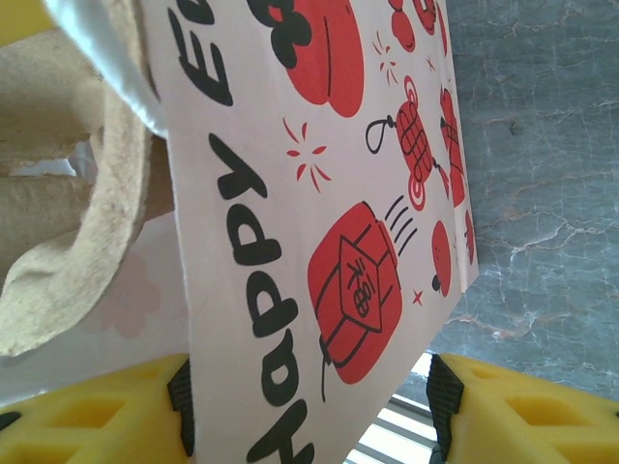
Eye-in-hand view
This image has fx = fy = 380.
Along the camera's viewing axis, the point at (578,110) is 0.264 metres out.
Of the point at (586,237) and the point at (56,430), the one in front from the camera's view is the point at (56,430).
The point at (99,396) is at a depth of 0.070 metres.
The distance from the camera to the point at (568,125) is 0.267 metres.
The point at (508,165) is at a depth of 0.282 metres.
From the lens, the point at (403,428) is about 0.312 metres away.
